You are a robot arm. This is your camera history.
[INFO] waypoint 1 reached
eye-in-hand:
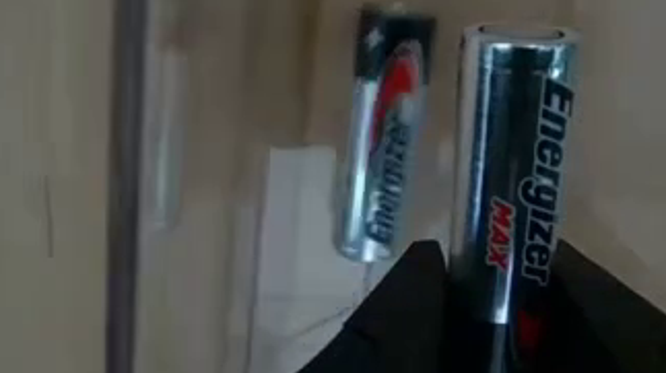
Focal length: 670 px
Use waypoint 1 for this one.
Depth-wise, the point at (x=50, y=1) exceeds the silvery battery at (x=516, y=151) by 6 cm.
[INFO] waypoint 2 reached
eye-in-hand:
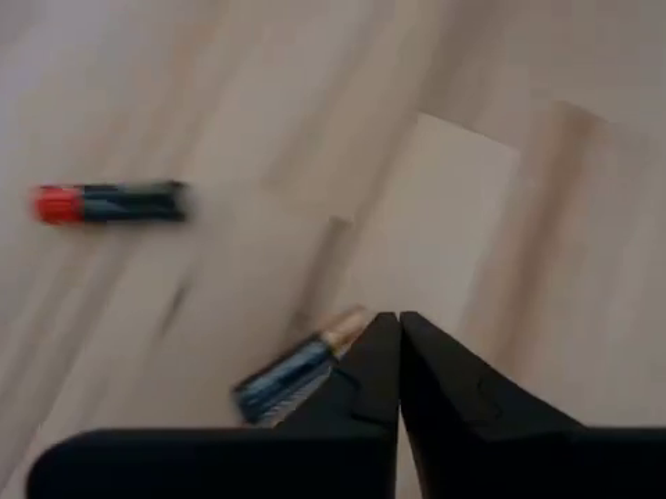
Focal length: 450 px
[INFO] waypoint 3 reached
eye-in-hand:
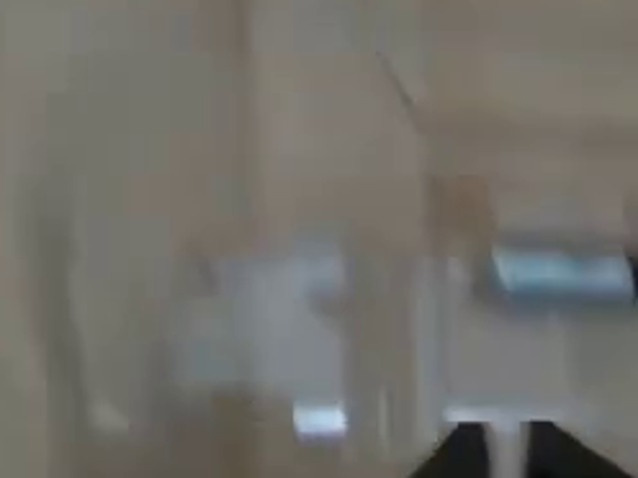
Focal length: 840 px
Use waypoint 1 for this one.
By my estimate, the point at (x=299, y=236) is 15 cm from the camera.
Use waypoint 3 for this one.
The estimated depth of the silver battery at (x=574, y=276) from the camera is 22 cm.
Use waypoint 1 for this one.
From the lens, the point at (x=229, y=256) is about 16 cm away.
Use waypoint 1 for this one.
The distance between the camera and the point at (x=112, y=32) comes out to 14 cm.
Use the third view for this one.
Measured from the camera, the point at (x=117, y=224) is 21 cm away.
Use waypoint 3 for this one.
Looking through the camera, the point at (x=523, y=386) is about 21 cm away.
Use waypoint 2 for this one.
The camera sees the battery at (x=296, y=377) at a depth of 14 cm.
